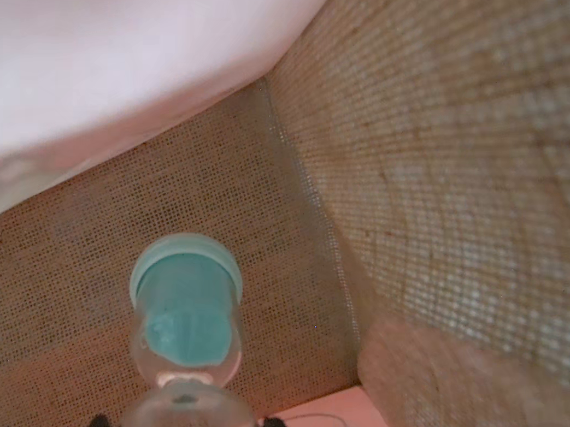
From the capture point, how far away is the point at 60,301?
17.2 cm

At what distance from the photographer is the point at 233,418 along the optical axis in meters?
0.079

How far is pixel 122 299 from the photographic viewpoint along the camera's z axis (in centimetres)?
18.1

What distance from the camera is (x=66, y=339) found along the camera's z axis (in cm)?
17.4

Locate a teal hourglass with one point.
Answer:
(184, 315)

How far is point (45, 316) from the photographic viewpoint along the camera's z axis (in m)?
0.170
